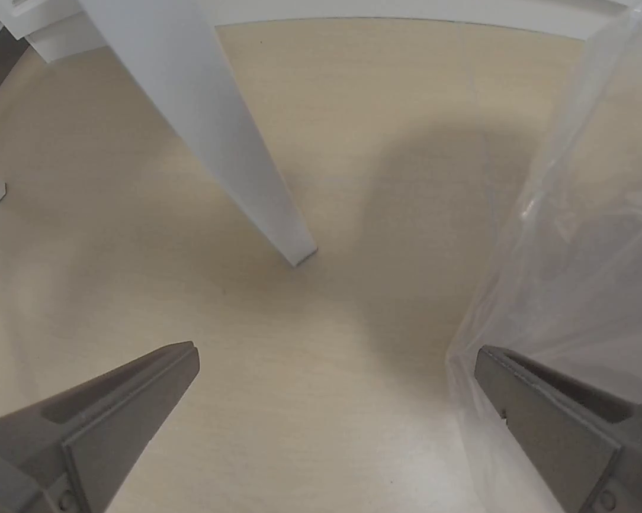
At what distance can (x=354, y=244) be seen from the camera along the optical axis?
0.848 feet

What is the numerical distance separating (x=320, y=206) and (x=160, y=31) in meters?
0.218

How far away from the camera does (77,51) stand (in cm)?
41.3

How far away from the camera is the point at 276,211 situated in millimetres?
161

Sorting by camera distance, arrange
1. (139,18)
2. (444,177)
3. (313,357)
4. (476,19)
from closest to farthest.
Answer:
(139,18)
(313,357)
(444,177)
(476,19)

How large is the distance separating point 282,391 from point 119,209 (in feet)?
0.828

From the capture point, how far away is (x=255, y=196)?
0.138m

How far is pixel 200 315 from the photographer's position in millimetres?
258

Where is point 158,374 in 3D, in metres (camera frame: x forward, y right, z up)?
(0.080, -0.046, -0.035)

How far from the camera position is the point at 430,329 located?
232mm

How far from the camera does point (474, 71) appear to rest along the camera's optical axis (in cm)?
29.3

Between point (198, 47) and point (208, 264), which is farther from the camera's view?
point (208, 264)

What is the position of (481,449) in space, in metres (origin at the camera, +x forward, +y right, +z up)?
(0.204, 0.119, -0.154)

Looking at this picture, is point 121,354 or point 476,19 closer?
point 121,354

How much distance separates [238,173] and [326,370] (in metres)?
0.172

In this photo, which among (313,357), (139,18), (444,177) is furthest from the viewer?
(444,177)

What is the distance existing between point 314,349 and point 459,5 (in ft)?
1.437

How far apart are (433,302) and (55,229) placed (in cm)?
42.4

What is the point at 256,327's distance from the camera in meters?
0.250

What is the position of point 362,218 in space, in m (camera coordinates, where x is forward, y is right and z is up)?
(0.263, 0.036, 0.033)

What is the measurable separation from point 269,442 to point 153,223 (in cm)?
22.7

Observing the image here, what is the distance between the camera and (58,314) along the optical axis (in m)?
0.277

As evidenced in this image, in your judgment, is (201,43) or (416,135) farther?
(416,135)
